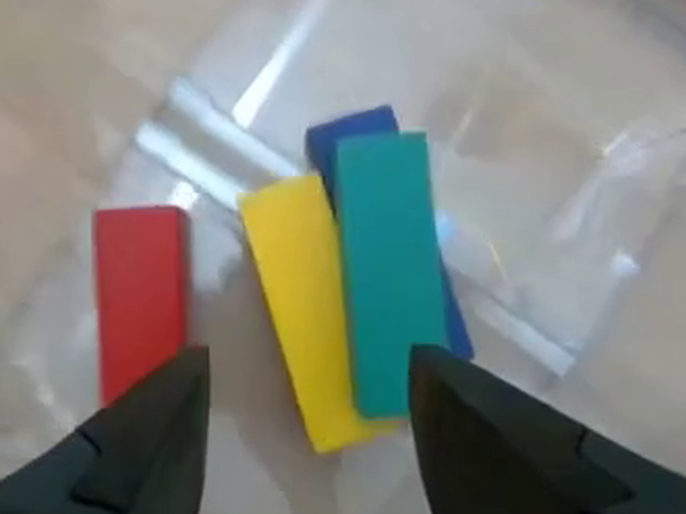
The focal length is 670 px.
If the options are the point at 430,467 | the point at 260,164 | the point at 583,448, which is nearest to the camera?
the point at 583,448

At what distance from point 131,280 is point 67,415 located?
0.054 metres

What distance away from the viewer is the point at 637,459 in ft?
0.238

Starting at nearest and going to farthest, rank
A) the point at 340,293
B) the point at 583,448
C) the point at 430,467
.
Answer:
the point at 583,448
the point at 430,467
the point at 340,293

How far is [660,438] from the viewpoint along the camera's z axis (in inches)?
8.57

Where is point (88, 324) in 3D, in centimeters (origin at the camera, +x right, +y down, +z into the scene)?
(-8.0, 2.1, 20.1)

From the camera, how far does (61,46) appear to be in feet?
0.671

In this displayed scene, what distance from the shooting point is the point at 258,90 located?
0.689 ft

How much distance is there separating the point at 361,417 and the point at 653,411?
0.307 feet

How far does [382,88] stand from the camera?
0.702 ft

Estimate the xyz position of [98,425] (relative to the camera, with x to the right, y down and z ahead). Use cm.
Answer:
(-2.8, 1.9, 7.3)

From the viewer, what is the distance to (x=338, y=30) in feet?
0.700

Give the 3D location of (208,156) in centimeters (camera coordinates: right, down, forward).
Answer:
(-4.3, -3.2, 20.8)

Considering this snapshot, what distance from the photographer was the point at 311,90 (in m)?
0.212

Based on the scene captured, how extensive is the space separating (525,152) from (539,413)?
0.147 meters

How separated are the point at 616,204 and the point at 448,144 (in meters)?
0.054

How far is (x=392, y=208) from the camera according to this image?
18.5cm

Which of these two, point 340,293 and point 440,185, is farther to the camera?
point 440,185

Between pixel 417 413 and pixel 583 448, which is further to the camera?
pixel 417 413

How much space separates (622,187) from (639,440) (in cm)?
7.7

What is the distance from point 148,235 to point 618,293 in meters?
0.143

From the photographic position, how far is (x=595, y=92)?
220 mm
